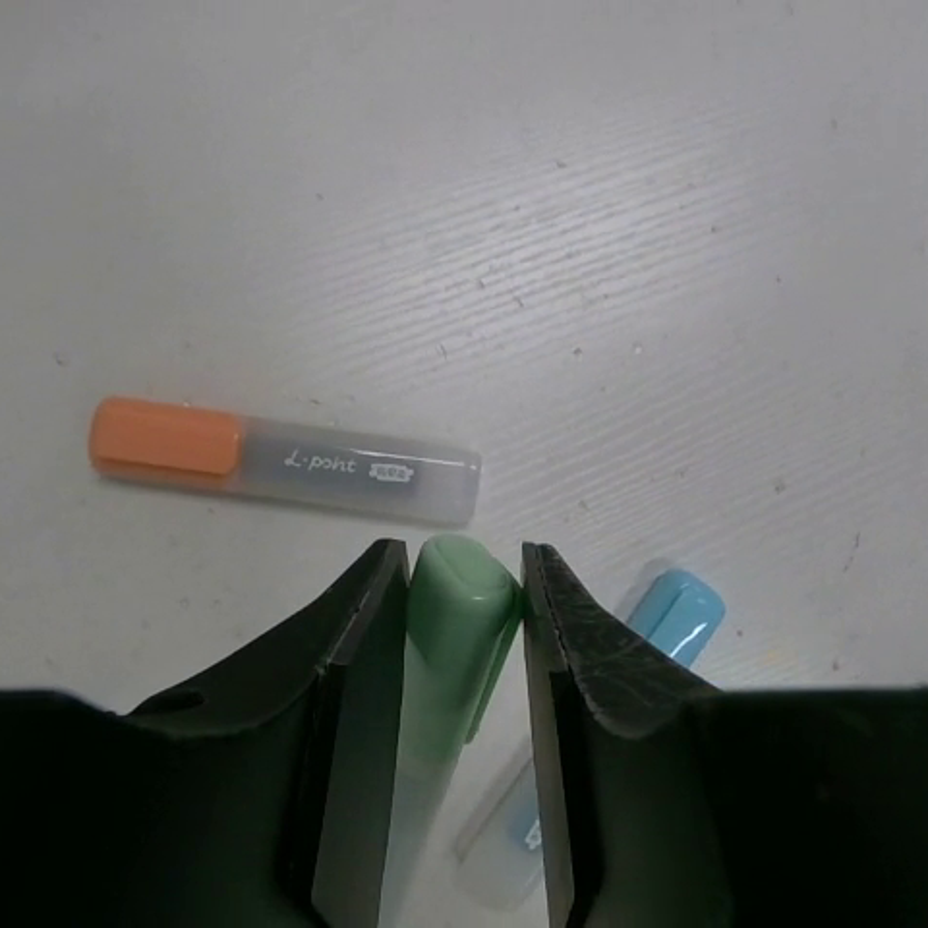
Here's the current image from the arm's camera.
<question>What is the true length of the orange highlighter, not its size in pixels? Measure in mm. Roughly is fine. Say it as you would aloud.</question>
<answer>one hundred sixteen millimetres</answer>
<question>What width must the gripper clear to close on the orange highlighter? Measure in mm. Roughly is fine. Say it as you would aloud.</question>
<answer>twenty-four millimetres</answer>
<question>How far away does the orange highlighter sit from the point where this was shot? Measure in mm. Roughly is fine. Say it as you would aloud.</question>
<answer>two hundred twenty-seven millimetres</answer>
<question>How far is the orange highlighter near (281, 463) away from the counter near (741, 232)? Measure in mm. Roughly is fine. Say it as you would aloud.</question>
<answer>one hundred seventy-one millimetres</answer>
